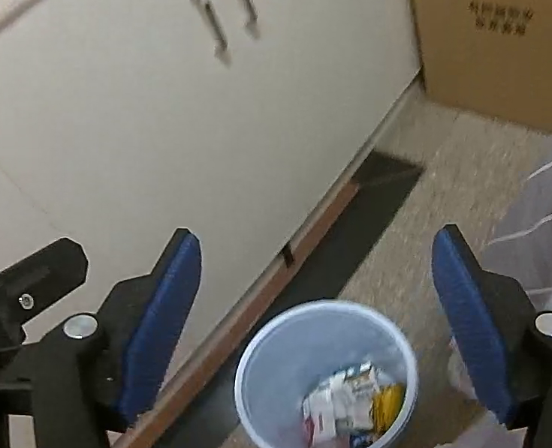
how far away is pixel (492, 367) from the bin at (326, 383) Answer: From the bin at (326, 383) to pixel (492, 367) it is 76.3cm.
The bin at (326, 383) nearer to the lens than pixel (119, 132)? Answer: no
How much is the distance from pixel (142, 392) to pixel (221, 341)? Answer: In the real scene, pixel (142, 392) and pixel (221, 341) are separated by 90.7cm, point to point.
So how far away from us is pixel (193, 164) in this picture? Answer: The distance from the camera to pixel (193, 164) is 71.1cm.
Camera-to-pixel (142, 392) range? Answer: Relative to the camera, pixel (142, 392) sits at a depth of 8.3cm.
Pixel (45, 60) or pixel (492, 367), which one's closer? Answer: In the depth comparison of pixel (492, 367) and pixel (45, 60), the closer one is pixel (492, 367).
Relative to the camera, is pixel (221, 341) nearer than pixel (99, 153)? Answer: no
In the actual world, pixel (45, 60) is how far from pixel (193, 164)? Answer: The direct distance between pixel (45, 60) and pixel (193, 164) works out to 29.4cm.
